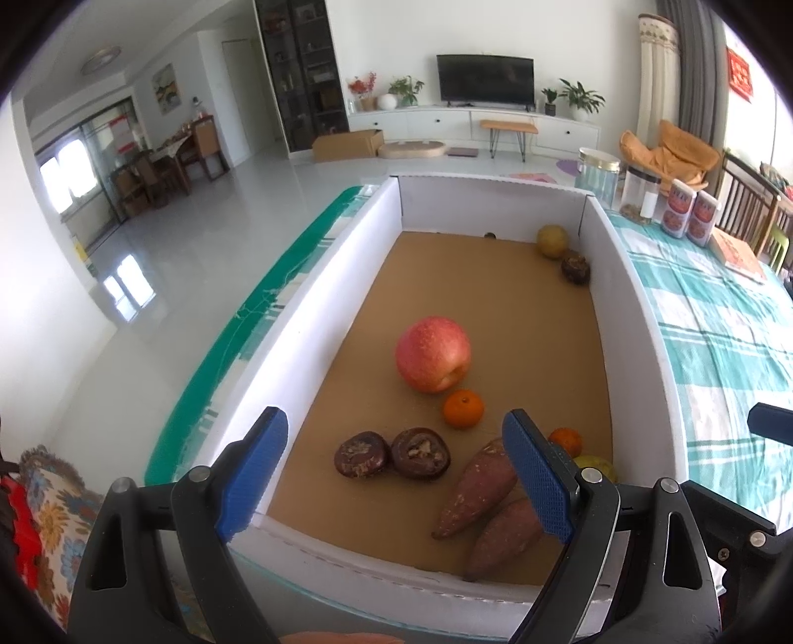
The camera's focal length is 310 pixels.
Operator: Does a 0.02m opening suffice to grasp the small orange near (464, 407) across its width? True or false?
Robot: False
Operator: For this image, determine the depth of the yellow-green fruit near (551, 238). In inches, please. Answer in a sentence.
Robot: The distance between the lens and the yellow-green fruit near (551, 238) is 14.6in.
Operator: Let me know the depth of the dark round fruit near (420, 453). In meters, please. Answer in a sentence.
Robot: The estimated depth of the dark round fruit near (420, 453) from the camera is 0.213m.
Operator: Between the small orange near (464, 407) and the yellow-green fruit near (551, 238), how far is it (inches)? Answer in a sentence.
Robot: Taking depth into account, the yellow-green fruit near (551, 238) and the small orange near (464, 407) are 11.1in apart.
